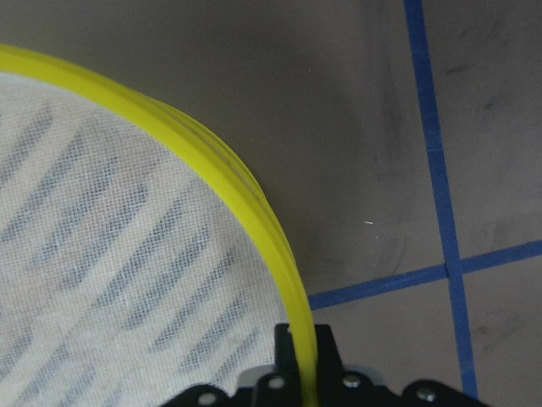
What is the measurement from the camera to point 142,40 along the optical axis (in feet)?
0.699

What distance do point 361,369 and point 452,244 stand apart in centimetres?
15.1

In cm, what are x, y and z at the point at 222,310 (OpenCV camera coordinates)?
(-2.1, 4.4, 15.6)

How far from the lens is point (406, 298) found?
0.250m

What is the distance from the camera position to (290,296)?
0.119 meters

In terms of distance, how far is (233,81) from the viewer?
220mm

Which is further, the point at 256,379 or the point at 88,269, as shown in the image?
the point at 88,269

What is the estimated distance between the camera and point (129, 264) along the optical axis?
0.505 ft

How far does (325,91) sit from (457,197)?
10.4 cm

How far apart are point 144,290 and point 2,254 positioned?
0.183 ft

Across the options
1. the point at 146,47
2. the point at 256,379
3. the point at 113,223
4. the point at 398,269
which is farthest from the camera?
the point at 398,269

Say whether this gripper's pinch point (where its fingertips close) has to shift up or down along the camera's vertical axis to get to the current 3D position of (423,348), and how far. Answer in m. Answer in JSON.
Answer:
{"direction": "down", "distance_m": 0.037}

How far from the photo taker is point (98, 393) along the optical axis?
0.540 feet

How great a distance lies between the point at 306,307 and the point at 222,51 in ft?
0.502

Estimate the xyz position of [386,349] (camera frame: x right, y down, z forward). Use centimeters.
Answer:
(7.2, 9.7, 25.6)

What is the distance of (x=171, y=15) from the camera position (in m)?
0.212

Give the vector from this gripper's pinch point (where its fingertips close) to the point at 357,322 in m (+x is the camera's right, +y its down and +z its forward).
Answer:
(0.042, 0.018, 0.091)

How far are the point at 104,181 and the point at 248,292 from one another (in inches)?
2.73

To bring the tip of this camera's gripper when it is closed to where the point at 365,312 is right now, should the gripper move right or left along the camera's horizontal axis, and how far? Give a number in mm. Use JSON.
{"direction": "right", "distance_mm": 46}

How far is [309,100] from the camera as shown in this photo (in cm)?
22.4

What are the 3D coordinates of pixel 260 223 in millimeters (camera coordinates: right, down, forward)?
(-4, 6, 110)

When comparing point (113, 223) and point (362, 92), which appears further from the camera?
point (362, 92)

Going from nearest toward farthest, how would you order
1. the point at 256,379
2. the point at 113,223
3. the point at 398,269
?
the point at 256,379 < the point at 113,223 < the point at 398,269

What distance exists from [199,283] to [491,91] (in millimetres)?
199

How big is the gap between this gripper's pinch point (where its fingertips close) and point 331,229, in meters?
0.093

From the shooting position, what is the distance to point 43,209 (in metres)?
0.148

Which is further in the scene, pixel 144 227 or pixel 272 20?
pixel 272 20
